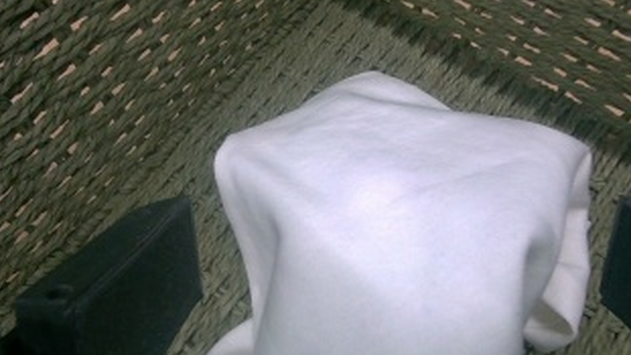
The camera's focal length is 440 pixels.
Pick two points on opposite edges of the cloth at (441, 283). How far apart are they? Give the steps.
Physical size ≈ 11.5 cm
Edges: (237, 242), (581, 312)
Apparent size = √((581 − 237)² + (312 − 242)²) = 351 px
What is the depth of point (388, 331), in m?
0.10
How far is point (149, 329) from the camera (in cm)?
7.2
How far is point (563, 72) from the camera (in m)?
0.20
